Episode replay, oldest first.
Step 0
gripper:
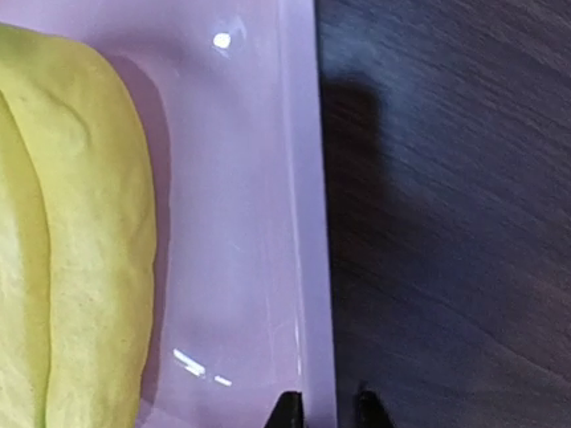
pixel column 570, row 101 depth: 14 cm.
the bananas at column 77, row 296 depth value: 11 cm.
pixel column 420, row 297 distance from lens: 16 cm.
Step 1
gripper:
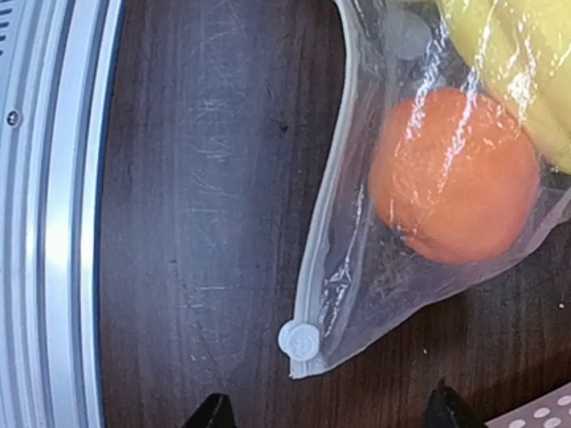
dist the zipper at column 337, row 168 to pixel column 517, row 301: 12 cm.
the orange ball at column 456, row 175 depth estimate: 15 cm.
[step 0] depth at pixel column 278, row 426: 8 cm.
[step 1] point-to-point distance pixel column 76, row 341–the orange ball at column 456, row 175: 25 cm.
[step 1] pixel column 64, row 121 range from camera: 26 cm.
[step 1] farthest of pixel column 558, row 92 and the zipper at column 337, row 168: The zipper at column 337, row 168.
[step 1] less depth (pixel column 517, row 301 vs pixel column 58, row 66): Pixel column 517, row 301.
